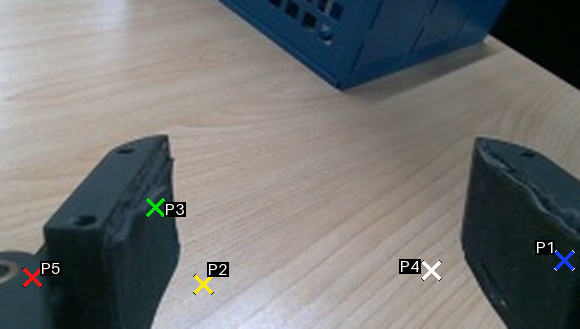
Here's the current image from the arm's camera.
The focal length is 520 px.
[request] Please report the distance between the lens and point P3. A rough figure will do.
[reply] ~9 cm.
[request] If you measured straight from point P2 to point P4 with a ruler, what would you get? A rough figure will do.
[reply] ~12 cm.
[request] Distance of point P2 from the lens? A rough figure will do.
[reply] ~22 cm.
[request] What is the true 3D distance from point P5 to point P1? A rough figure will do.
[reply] ~7 cm.
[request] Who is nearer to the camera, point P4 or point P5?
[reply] Point P5.
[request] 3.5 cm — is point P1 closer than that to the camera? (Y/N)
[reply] N.
